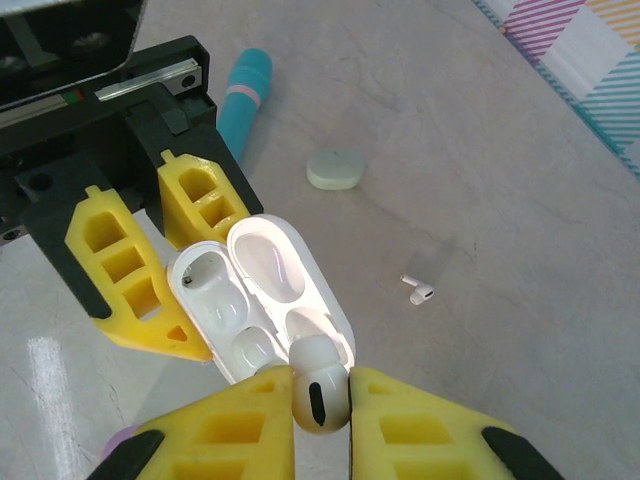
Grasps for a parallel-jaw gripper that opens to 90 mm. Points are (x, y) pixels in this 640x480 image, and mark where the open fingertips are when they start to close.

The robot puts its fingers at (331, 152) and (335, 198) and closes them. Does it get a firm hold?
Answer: Yes

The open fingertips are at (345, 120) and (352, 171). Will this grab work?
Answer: No

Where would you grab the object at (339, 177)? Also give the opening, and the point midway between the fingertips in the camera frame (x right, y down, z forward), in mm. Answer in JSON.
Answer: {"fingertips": [[330, 144], [341, 207]], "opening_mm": 81, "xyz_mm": [21, -70, 413]}

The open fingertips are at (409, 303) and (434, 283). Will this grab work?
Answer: Yes

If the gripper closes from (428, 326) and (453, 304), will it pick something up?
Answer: No

